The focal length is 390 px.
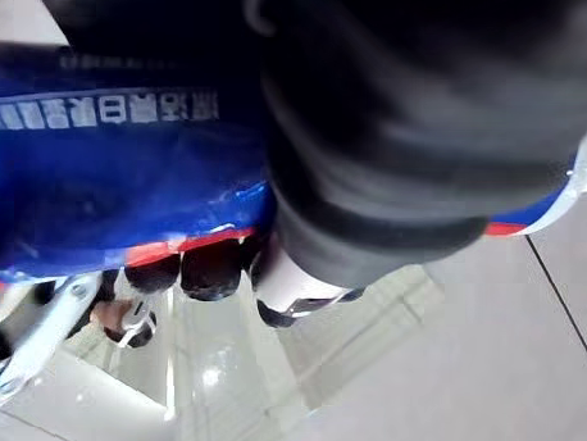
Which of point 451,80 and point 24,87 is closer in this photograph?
point 451,80

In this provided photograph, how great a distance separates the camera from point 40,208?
84 mm

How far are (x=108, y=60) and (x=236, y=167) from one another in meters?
0.035

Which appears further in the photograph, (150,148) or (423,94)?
(150,148)

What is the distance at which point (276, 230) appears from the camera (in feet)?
0.318

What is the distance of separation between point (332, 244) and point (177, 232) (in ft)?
0.137

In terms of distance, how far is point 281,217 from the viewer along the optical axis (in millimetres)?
85

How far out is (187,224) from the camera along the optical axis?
97 mm

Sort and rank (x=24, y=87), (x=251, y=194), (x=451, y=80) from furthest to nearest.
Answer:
(x=251, y=194)
(x=24, y=87)
(x=451, y=80)

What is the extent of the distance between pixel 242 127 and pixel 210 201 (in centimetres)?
2.0

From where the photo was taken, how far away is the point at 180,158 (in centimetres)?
9.0

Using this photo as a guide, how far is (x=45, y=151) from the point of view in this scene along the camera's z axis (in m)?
0.079

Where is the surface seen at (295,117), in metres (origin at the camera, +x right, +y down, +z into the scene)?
(0.000, -0.017, 0.064)

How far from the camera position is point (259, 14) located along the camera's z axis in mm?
63

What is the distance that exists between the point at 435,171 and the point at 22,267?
3.57 inches

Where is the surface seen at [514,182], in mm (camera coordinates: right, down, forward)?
(37, -6, 68)

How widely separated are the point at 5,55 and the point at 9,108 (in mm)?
10

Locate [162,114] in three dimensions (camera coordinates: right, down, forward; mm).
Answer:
(-29, -23, 84)

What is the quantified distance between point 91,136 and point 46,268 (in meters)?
0.034

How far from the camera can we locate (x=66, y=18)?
3.30 inches

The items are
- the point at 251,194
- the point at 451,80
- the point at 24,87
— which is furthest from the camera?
the point at 251,194

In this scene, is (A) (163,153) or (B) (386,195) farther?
(A) (163,153)

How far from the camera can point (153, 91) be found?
0.269ft
